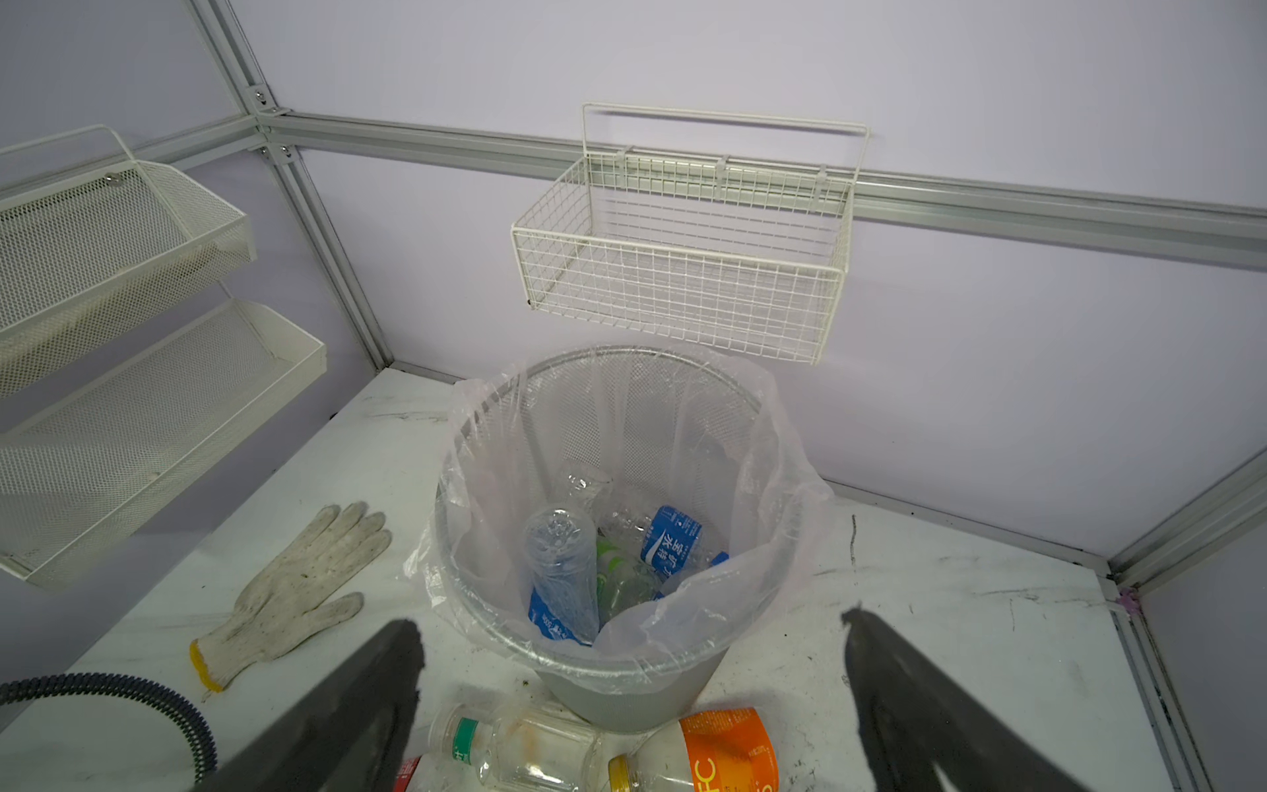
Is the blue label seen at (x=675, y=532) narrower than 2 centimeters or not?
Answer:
no
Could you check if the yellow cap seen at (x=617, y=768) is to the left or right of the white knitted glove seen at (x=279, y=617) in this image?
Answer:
right
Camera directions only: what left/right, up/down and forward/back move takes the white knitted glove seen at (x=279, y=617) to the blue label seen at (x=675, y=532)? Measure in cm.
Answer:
right 46.3 centimeters; up 11.7 centimeters; back 6.9 centimeters
